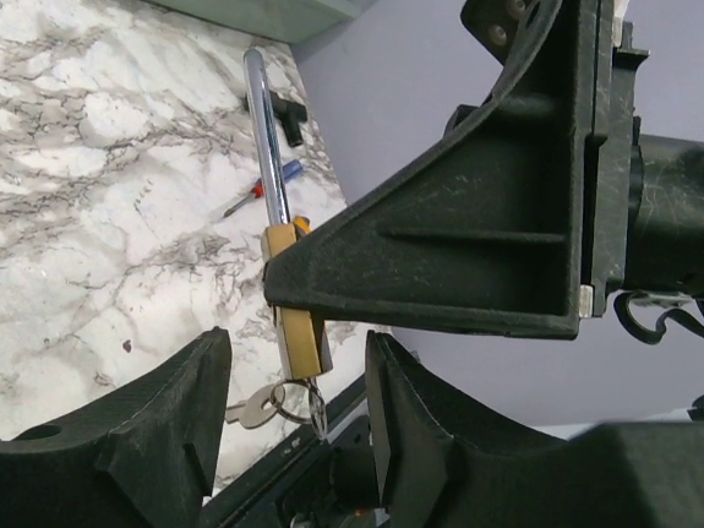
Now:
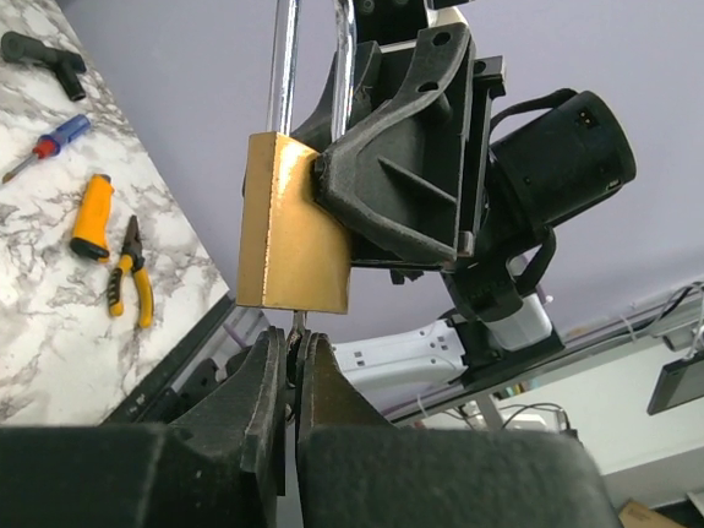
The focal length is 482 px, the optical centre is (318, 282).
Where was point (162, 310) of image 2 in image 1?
[331, 357]
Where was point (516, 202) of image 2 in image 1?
moved
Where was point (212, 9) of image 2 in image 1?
[434, 70]
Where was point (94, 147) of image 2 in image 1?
[301, 191]
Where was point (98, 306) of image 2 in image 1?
[277, 343]
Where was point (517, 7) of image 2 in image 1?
out of view
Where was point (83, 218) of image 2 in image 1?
hidden
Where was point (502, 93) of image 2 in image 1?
moved
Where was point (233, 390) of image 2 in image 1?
on the gripper
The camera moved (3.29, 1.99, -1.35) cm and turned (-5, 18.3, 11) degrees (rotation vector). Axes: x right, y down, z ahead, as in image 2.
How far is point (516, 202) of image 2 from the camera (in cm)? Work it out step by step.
Match in image 1: it moved, so can't triangulate
Depth by eye ≈ 27.6 cm
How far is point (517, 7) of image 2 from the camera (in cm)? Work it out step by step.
Match in image 1: out of view, so can't triangulate
Depth by eye ≈ 60.7 cm
